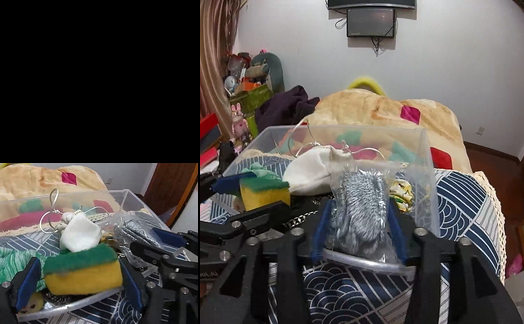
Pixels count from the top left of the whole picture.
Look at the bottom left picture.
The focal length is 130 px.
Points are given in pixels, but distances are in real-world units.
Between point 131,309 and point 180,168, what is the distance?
2122 mm

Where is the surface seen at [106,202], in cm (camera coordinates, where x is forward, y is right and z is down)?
(24.3, 1.6, -8.1)

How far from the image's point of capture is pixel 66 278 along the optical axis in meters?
0.096

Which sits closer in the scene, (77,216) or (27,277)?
(27,277)

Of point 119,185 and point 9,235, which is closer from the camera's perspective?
point 9,235

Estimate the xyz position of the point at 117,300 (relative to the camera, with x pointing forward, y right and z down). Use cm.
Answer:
(17.3, 3.0, 8.4)

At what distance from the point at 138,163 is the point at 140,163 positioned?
0.067 meters

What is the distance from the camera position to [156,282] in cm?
20.7

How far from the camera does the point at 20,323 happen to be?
115 mm

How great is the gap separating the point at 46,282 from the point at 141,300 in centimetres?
7.5

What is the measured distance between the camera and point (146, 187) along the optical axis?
2.117 m

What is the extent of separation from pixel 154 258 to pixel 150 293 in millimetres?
54

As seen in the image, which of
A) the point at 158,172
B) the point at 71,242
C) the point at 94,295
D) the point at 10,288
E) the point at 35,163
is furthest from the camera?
the point at 158,172

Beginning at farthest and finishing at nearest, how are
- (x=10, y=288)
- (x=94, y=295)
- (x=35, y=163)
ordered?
(x=35, y=163), (x=94, y=295), (x=10, y=288)

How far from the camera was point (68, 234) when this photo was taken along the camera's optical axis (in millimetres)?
147

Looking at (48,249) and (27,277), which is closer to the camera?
(27,277)

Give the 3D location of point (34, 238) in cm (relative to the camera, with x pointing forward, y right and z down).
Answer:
(20.1, -11.3, -0.7)

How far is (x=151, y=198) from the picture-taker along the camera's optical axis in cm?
207.5

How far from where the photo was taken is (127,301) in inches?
6.88

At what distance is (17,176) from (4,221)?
46.5 centimetres

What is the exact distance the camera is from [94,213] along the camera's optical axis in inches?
9.77

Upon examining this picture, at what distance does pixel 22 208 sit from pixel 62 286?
139 millimetres

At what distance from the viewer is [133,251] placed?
14.8cm
